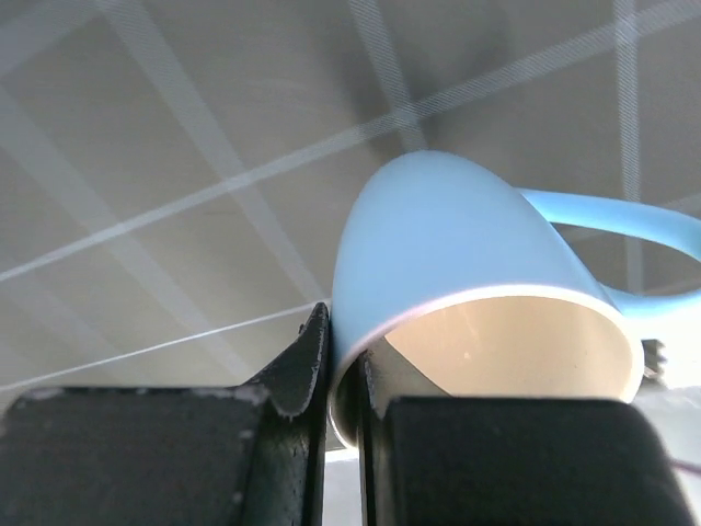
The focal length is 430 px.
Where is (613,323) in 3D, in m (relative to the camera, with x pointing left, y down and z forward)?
(-0.064, 0.015, 0.105)

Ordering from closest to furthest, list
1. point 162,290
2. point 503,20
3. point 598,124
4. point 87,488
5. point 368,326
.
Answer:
point 87,488 → point 368,326 → point 503,20 → point 598,124 → point 162,290

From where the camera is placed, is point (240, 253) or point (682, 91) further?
point (240, 253)

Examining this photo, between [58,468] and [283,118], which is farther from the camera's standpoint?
[283,118]

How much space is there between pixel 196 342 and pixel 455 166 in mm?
293

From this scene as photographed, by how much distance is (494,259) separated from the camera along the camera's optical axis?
0.102m

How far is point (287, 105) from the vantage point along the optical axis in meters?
0.231

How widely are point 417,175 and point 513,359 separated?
7.5cm

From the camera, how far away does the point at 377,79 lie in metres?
0.218

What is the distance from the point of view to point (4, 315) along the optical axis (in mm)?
366

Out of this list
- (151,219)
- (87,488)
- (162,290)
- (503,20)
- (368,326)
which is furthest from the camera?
(162,290)

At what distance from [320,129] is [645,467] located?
0.750ft

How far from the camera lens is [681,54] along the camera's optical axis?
7.84 inches

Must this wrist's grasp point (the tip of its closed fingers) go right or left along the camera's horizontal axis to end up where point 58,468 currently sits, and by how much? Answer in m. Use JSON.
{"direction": "left", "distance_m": 0.019}

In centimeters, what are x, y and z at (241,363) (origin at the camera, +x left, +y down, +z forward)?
(9.8, 8.9, 38.0)

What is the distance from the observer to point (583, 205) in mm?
139

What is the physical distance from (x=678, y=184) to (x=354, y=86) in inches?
7.47

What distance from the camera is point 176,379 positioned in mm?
405

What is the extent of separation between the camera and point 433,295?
9.7 centimetres

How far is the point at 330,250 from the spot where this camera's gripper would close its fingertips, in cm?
14.4

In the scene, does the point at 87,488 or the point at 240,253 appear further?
the point at 240,253

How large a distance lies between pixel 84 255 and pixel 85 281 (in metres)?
0.027

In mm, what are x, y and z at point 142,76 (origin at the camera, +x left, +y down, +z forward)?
(112, -100, 227)

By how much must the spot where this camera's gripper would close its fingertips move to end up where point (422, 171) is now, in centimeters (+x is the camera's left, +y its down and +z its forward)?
(-2.8, -5.0, 0.2)

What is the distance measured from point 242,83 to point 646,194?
0.235 metres

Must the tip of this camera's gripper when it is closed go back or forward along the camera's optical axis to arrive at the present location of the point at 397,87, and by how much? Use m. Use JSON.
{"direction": "forward", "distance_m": 0.070}

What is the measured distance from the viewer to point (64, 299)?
0.347 metres
